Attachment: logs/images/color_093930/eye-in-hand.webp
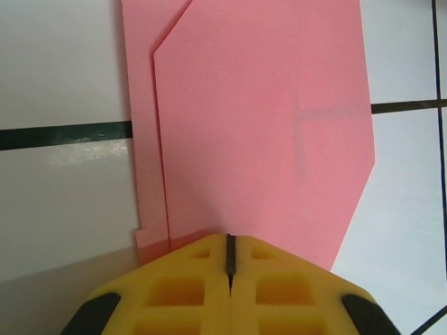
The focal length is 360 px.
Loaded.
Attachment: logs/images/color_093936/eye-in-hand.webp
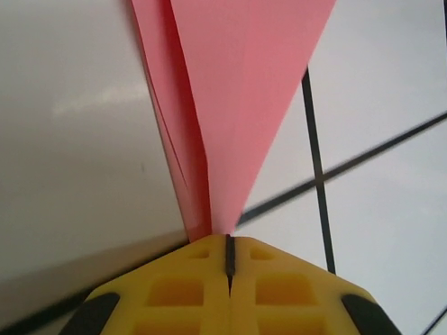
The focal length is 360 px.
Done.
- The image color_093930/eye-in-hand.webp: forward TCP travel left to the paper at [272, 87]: 0.033 metres
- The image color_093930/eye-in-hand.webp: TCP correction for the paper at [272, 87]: 0.013 metres right, 0.034 metres up
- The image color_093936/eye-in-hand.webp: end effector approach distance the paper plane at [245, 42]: 0.032 metres
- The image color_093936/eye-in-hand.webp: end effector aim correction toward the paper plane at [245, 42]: 0.004 metres right, 0.048 metres up
